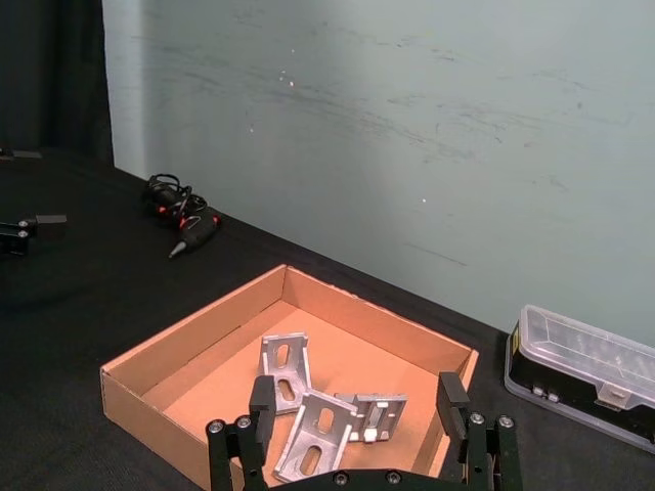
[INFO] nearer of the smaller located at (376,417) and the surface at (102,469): The surface at (102,469)
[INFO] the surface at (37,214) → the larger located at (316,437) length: 440 mm
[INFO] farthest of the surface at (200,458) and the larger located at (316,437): The larger located at (316,437)
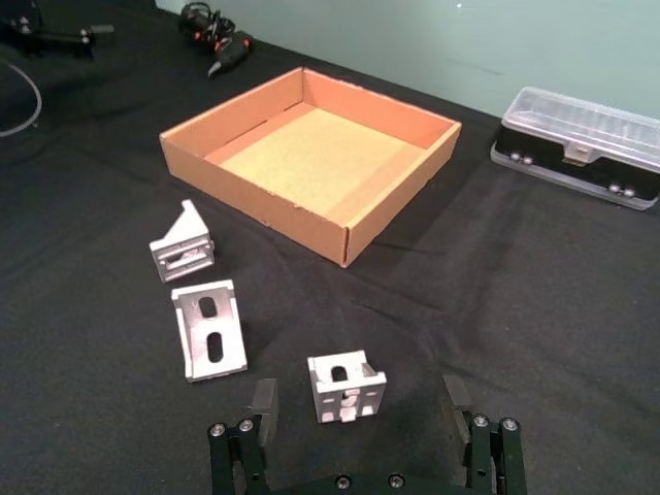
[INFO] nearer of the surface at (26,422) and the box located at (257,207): The surface at (26,422)
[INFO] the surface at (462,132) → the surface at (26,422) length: 463 mm
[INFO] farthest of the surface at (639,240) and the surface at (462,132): The surface at (462,132)
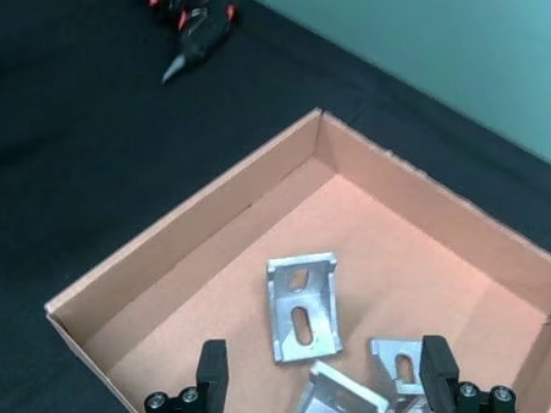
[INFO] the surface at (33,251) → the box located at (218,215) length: 108 mm
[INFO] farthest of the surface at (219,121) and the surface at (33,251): The surface at (219,121)
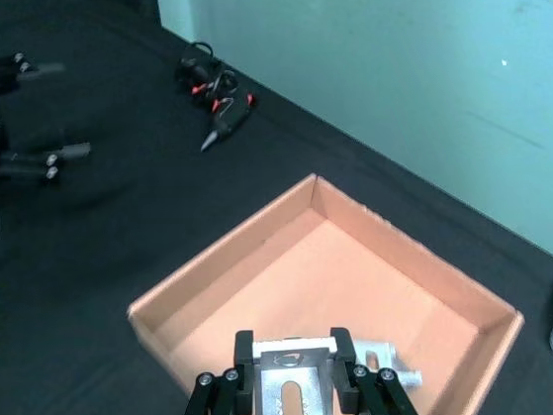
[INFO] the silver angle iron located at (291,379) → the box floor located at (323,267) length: 193 mm
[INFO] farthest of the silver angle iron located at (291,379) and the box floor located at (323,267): The box floor
